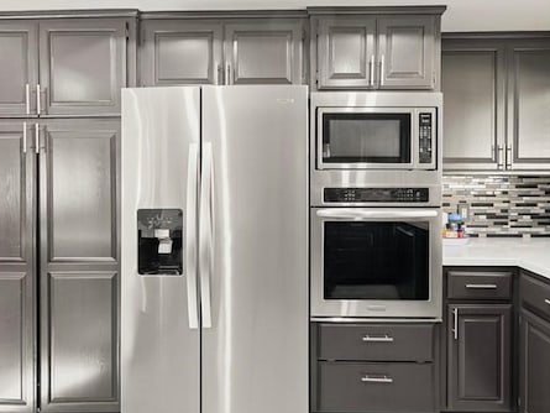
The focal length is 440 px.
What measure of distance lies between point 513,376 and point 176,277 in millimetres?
1904

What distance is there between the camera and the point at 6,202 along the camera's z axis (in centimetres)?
259

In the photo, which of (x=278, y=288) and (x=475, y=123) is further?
(x=475, y=123)

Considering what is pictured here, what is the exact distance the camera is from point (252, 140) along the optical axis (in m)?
2.23

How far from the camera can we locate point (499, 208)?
3.12 metres

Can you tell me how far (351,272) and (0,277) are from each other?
6.46ft

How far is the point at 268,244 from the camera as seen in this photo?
2.25 metres

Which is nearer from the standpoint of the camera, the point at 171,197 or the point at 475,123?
the point at 171,197

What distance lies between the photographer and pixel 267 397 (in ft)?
7.55

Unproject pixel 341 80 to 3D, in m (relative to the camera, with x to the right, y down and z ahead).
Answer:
(0.38, -0.71, 2.45)

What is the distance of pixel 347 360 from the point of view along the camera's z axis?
2461mm

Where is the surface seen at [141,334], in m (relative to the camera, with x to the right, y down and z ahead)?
(-0.68, 0.65, 2.33)

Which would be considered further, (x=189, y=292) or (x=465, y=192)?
(x=465, y=192)

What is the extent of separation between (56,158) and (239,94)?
1132mm

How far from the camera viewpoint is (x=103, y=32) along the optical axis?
2508 mm

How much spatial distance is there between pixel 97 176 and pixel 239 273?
100 centimetres

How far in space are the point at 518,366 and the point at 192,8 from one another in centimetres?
267

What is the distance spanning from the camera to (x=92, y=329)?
2.56 meters

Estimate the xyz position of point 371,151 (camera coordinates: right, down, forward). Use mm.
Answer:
(531, -303, 2400)

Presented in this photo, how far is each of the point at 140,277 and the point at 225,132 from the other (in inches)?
33.5

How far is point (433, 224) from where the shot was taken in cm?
235
